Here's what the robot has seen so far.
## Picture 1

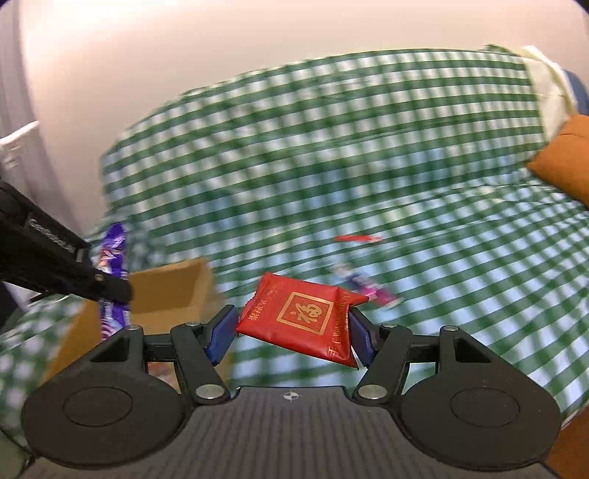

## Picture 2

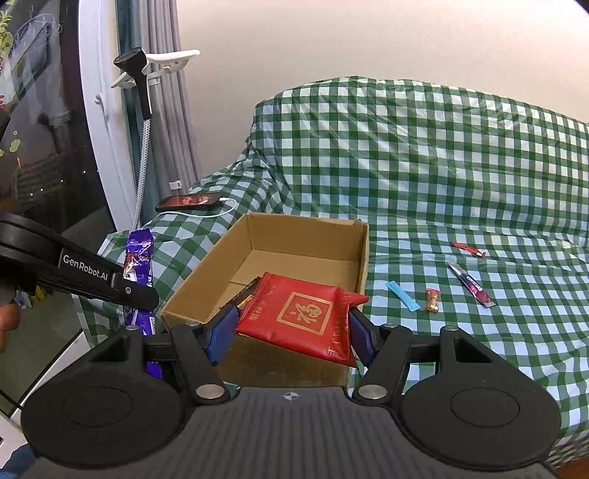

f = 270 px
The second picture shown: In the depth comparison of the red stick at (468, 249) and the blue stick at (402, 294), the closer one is the blue stick.
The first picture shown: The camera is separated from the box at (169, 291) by five hundred four millimetres.
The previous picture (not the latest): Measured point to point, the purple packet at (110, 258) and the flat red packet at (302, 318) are one hundred fifty-seven millimetres apart.
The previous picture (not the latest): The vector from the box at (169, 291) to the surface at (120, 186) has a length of four hundred nine millimetres.
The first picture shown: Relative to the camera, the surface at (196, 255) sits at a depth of seven hundred thirty millimetres.
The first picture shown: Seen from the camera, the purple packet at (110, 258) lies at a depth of one hundred eighty-four millimetres.
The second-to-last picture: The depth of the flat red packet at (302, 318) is one hundred thirty-eight millimetres.
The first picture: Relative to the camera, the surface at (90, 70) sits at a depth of six hundred thirty-three millimetres.
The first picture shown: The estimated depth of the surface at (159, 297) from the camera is five hundred eleven millimetres.
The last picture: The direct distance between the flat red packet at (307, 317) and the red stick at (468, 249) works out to six hundred eighty-nine millimetres.
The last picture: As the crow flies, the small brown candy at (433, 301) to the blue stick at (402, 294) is seventy millimetres.
